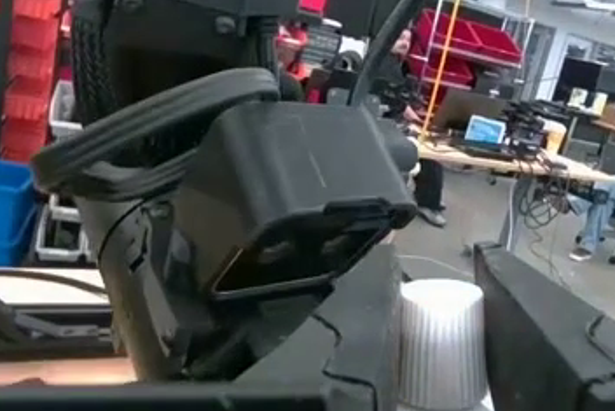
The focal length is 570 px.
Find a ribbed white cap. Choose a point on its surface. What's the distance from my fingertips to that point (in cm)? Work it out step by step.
Where the fingertips would meet: pixel (432, 267), depth ≈ 10.9 cm
Ribbed white cap: pixel (442, 375), depth ≈ 8.9 cm
Forward = object depth - fingertip depth = 8.9 - 10.9 = -2.0 cm
Right of the fingertips ≈ 0.0 cm
Down from the fingertips ≈ 1.4 cm
Distance = √(forward² + right² + down²) = √((-2.0)² + 0.0² + 1.4²) = 2.4 cm
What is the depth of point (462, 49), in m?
5.378
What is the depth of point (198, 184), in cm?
14.1
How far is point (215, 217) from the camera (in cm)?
13.6
